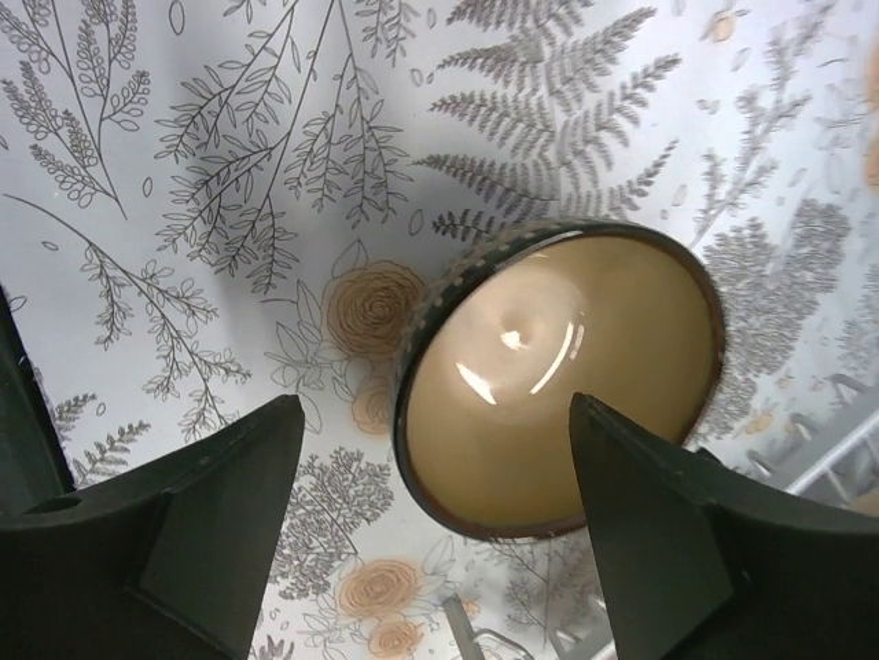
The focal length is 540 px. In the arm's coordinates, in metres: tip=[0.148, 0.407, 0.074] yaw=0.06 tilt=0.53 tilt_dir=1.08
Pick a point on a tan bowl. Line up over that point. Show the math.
Tan bowl: at (554, 310)
Spot straight below the gripper: (389, 323)
Offset right in the image ≈ 0.061 m
Offset up in the image ≈ 0.003 m
Image right, in the arm's axes = (cos(yaw), sin(yaw)) = (cos(0.06), sin(0.06)) = (0.998, 0.060)
Image up, in the arm's axes = (-sin(yaw), cos(yaw)) = (-0.060, 0.998)
Move = offset right * image right + offset up * image up = 0.061 * (0.998, 0.060) + 0.003 * (-0.060, 0.998) = (0.061, 0.007) m
Target = tip + move = (0.148, 0.407) + (0.061, 0.007) = (0.209, 0.414) m
Distance to move = sqrt(0.061^2 + 0.007^2) = 0.061 m
Already lined up (within 0.02 m)? 0.061 >= 0.02, so no
